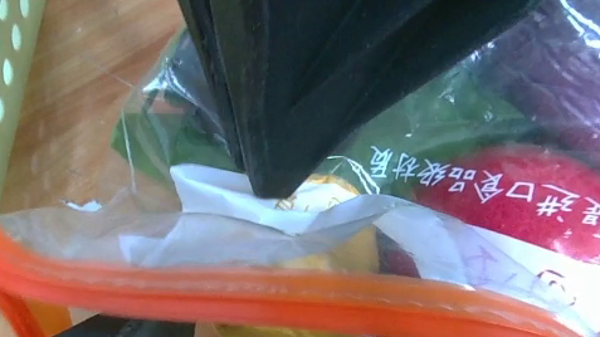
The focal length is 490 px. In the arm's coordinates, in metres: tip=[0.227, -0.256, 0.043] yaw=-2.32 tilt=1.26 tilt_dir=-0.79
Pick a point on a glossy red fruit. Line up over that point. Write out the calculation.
Glossy red fruit: at (536, 195)
Spot straight below the gripper: (285, 279)
Error right in the image ~ 0.064 m
Error up in the image ~ 0.019 m
Image right, in the arm's axes = (cos(yaw), sin(yaw)) = (cos(-2.32), sin(-2.32)) = (-0.681, -0.732)
Image up, in the arm's axes = (-sin(yaw), cos(yaw)) = (0.732, -0.681)
Move = error right * image right + error up * image up = 0.064 * (-0.681, -0.732) + 0.019 * (0.732, -0.681) = (-0.030, -0.060) m
New position = tip + move = (0.227, -0.256) + (-0.030, -0.060) = (0.197, -0.316) m
Length of the move = sqrt((-0.030)**2 + (-0.060)**2) = 0.067 m
Lined up before the move (within 0.02 m)? 0.067 >= 0.02, so no
